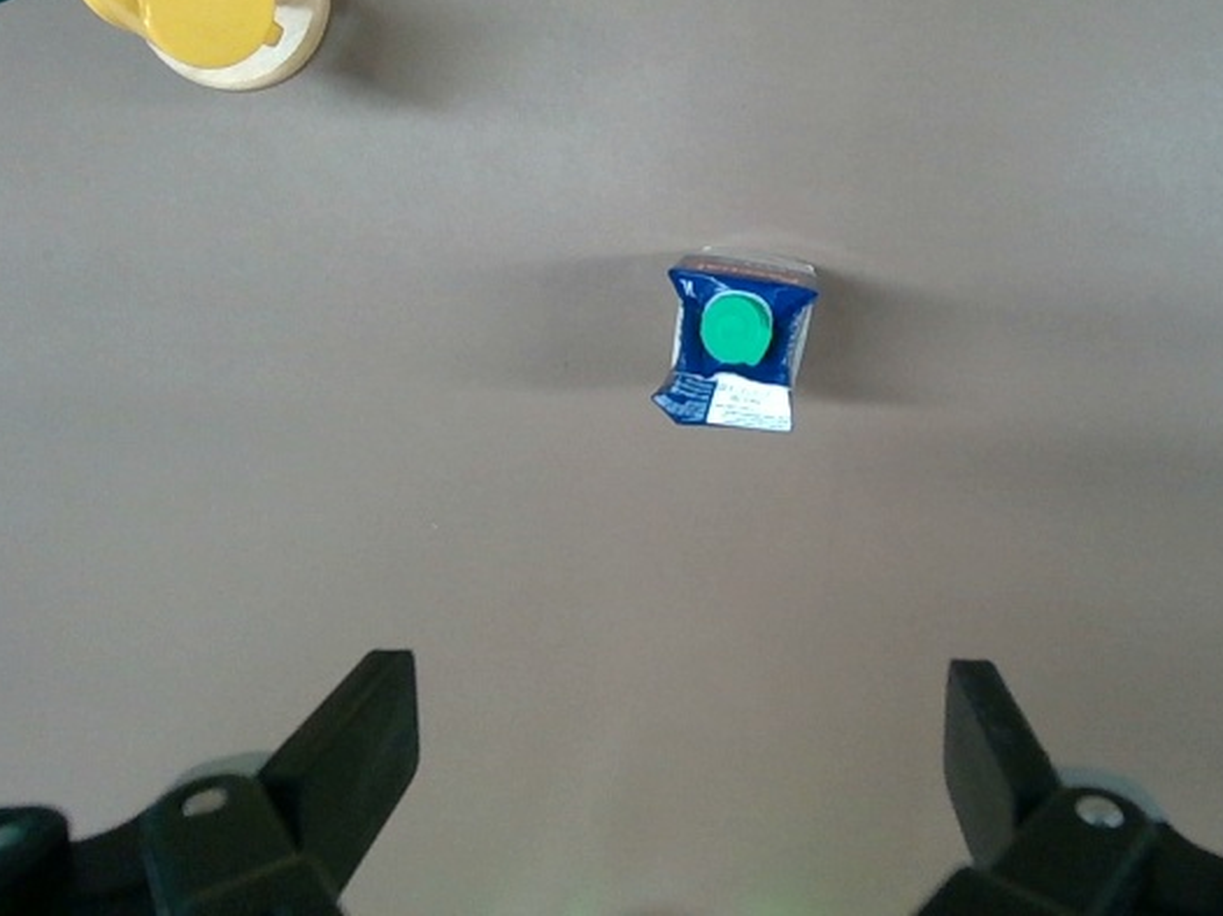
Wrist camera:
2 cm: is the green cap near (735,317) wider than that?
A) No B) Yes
B

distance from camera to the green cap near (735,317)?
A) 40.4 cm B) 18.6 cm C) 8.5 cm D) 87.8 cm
A

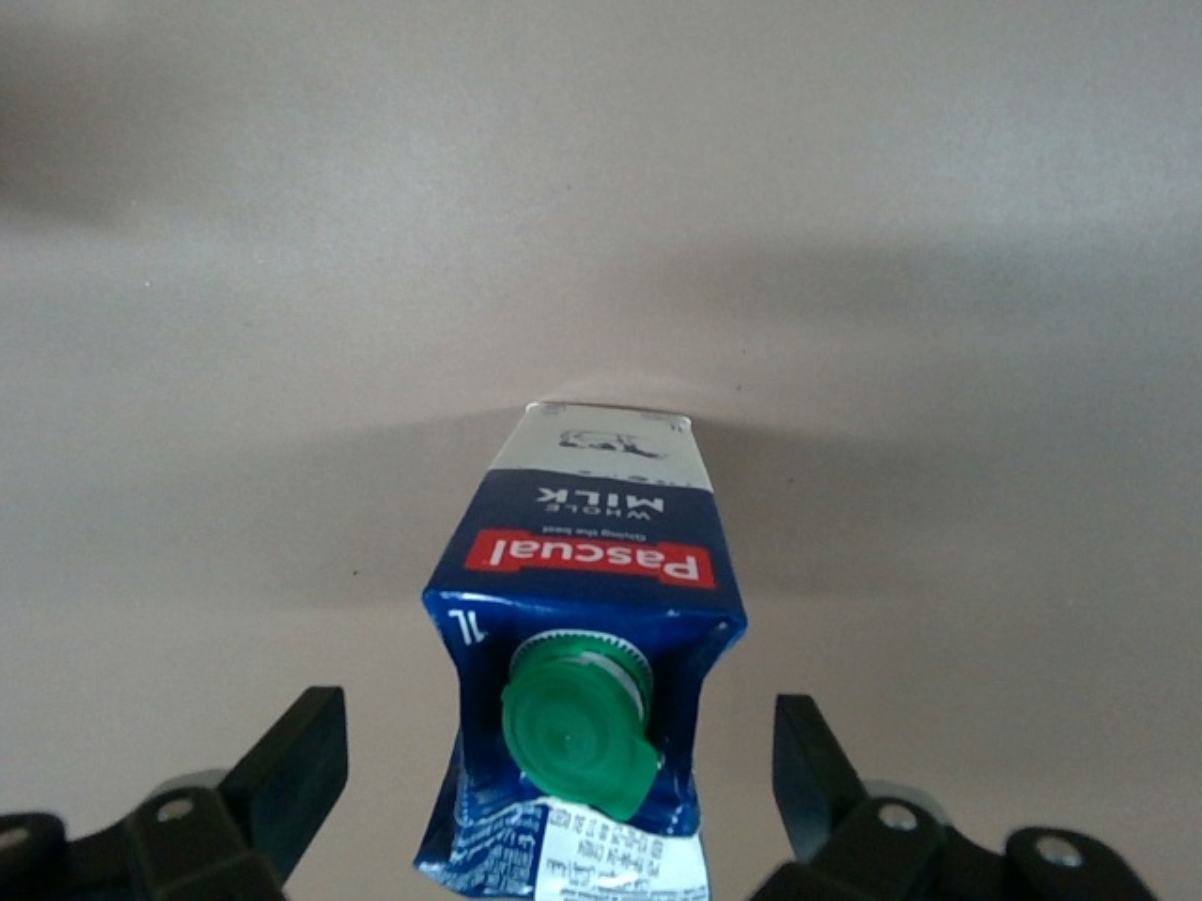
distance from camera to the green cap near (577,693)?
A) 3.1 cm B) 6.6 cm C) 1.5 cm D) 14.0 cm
D

